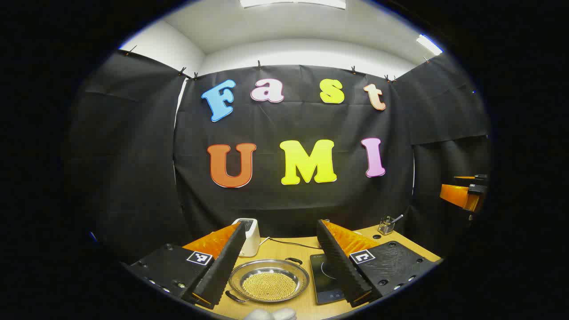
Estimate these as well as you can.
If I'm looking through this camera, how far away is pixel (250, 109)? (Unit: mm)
785 mm
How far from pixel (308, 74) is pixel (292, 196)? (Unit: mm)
902 mm
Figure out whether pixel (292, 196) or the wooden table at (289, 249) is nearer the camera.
The wooden table at (289, 249)
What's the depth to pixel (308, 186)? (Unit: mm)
774 mm
